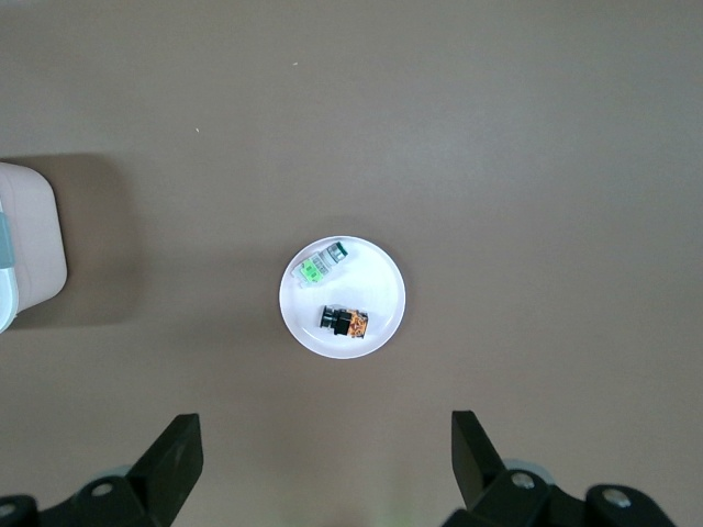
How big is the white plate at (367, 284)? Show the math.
Real size ~ 18.4 cm
Edges: (279, 297), (404, 297)
Apparent size = 404 - 279 = 125 px
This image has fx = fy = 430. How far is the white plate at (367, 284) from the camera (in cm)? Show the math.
Distance = focal length * real size / apparent size = 430 * 18.4 / 125 = 63.3 cm
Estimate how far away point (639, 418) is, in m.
0.665
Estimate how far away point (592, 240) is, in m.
0.621
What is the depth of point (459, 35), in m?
0.579
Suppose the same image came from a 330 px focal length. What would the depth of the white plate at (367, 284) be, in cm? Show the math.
Distance = focal length * real size / apparent size = 330 * 18.4 / 125 = 48.6 cm
